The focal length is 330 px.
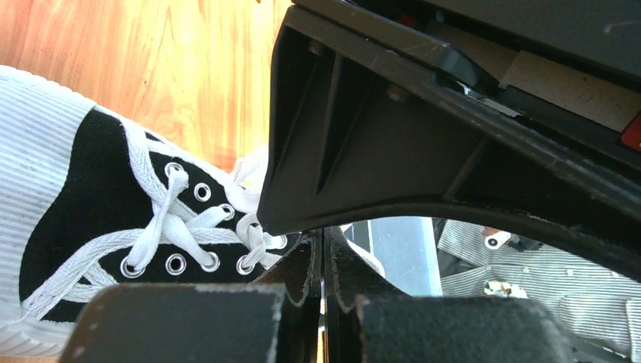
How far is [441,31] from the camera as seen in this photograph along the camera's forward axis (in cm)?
8.6

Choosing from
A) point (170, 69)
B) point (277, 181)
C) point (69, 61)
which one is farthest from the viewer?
point (170, 69)

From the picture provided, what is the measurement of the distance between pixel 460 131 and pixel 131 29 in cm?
20.2

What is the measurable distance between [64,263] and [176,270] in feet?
0.12

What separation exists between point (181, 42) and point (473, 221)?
0.23 metres

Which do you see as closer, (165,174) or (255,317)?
(255,317)

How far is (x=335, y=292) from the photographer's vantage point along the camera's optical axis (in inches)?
2.79

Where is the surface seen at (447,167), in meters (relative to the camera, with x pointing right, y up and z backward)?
(0.029, 0.004, -0.078)

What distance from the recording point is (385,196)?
0.09 meters

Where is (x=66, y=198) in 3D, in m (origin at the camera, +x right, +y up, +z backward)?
(-0.089, -0.005, -0.111)

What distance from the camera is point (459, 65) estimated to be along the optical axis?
0.213 ft

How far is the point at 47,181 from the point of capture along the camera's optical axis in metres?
0.11

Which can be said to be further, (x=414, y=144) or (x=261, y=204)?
(x=261, y=204)

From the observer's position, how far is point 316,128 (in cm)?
10.6

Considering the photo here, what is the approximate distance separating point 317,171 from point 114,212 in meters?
0.08

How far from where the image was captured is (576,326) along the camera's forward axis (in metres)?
0.72

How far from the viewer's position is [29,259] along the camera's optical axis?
0.10 m

